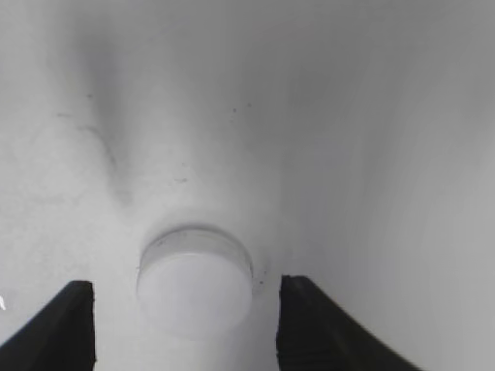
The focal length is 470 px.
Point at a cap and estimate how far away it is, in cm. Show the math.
Location: (195, 282)
Edges: (137, 282), (253, 282)
Size in the image = 253 - 137 = 116 px
Real size ≈ 3.8 cm
Distance = focal length · real size / size in the image = 470 · 3.8 / 116 = 15.4 cm
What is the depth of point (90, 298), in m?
0.114
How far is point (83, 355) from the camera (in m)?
0.109
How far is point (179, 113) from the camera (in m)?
0.135
